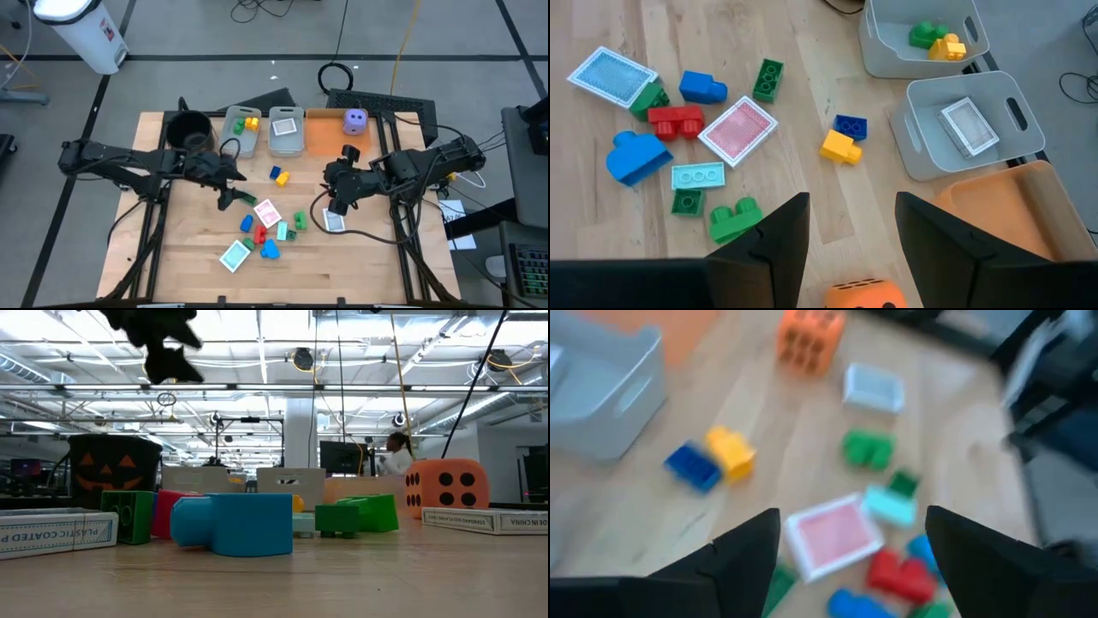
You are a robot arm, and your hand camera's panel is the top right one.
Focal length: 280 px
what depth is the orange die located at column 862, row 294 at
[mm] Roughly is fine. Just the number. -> 284
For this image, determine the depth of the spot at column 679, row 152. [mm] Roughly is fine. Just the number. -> 374
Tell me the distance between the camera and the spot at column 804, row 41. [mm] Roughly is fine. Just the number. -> 479
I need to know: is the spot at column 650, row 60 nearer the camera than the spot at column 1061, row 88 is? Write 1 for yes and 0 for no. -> 1
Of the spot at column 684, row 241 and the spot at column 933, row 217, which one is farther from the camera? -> spot at column 684, row 241
